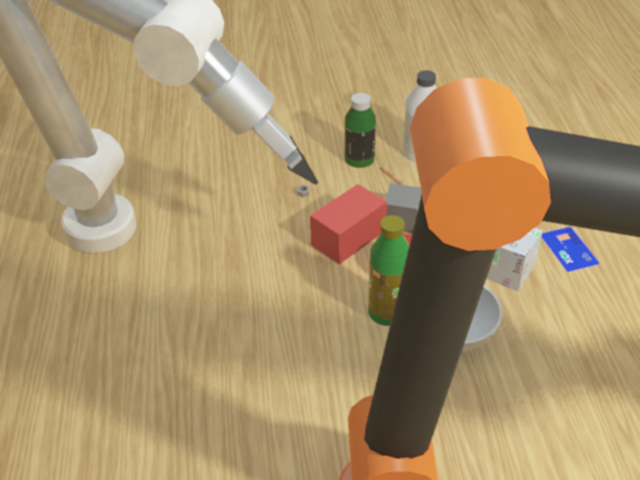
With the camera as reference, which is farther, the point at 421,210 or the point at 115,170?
the point at 115,170

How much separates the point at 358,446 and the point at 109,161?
58.4cm

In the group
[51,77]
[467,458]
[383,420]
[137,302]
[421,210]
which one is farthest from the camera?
[137,302]

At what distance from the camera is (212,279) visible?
123.0 cm

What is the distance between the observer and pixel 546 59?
165.3cm

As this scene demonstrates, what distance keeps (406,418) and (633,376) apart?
17.34 inches

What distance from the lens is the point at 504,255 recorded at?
117.5 cm

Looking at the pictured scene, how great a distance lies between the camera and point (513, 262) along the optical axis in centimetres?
117.3

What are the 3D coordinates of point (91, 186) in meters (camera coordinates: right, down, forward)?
(-0.319, -0.075, 1.184)

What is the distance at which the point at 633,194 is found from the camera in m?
0.607

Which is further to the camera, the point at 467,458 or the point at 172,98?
the point at 172,98

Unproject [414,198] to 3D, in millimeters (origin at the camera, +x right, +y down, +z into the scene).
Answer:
(142, -62, 1277)

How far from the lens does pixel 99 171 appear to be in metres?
1.192

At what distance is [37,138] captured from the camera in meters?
1.488

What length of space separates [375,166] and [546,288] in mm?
365

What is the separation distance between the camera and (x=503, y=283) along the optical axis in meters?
1.208

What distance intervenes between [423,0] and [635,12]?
1.458ft
